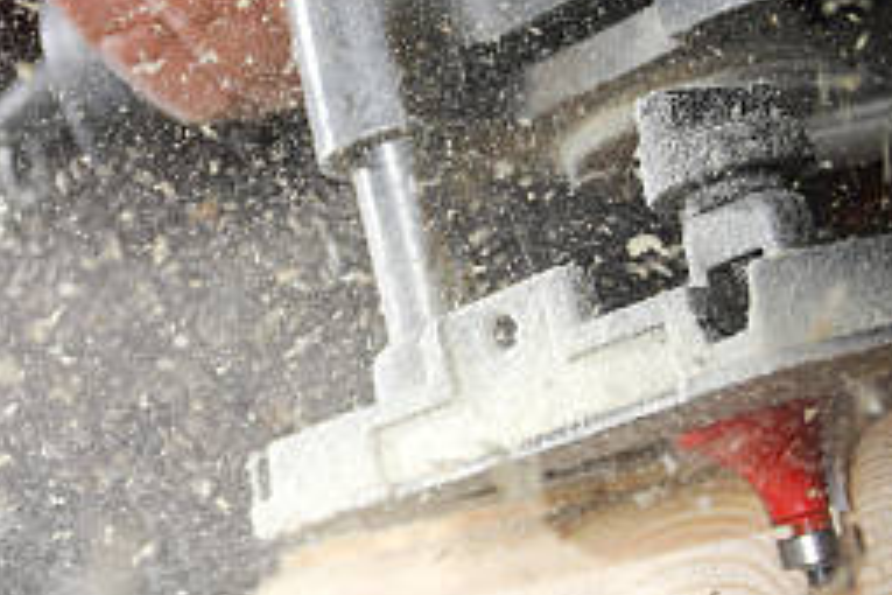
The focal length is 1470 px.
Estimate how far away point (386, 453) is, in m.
0.241
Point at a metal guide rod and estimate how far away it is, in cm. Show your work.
Pixel: (397, 236)
Endpoints: (383, 141), (414, 334)
Apparent size = sqrt((414 - 383)**2 + (334 - 141)**2) = 195 px
Actual size ~ 3.4 cm
Depth = focal length * actual size / apparent size = 1470 * 3.4 / 195 = 25.6 cm
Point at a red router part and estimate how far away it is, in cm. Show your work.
Pixel: (771, 460)
Endpoints: (715, 421), (830, 519)
Apparent size = sqrt((830 - 715)**2 + (519 - 421)**2) = 151 px
Actual size ~ 2.6 cm
Depth = focal length * actual size / apparent size = 1470 * 2.6 / 151 = 25.3 cm
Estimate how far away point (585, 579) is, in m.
0.324
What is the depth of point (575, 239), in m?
0.280
